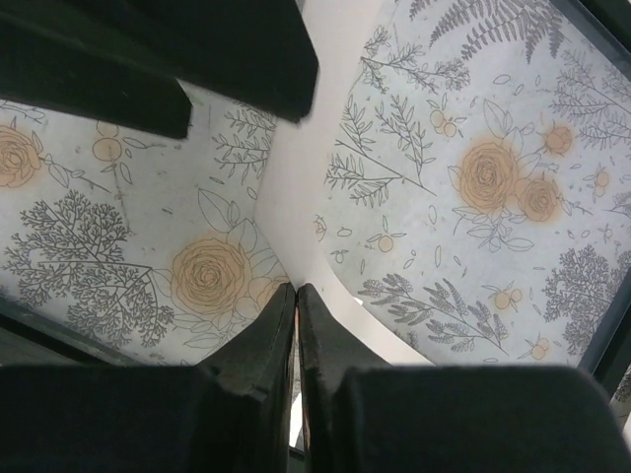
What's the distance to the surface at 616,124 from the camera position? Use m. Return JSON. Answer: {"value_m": 0.285}
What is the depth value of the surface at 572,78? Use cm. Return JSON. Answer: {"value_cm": 27.2}
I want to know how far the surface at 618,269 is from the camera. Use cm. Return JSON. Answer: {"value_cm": 29.7}
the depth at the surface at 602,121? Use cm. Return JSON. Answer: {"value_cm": 28.2}
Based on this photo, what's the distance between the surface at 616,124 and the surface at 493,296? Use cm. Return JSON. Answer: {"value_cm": 14.2}
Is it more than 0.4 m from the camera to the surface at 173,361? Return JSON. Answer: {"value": false}
